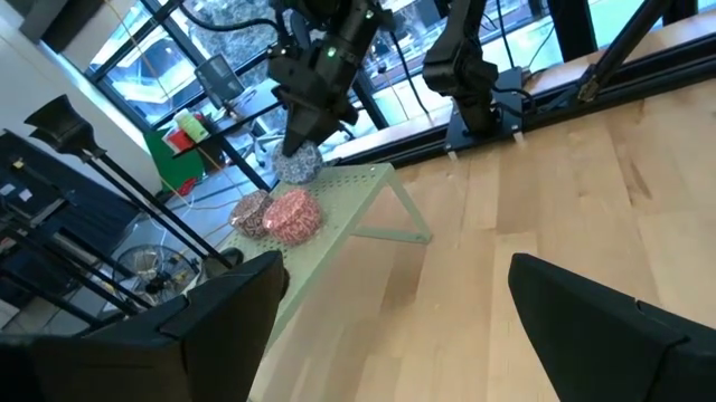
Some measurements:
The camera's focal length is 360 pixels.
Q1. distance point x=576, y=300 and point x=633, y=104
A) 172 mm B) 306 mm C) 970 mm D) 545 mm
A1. D)

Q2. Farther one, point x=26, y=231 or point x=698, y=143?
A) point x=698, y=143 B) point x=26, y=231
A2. B)

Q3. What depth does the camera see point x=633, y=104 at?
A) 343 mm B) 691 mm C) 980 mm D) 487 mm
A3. D)

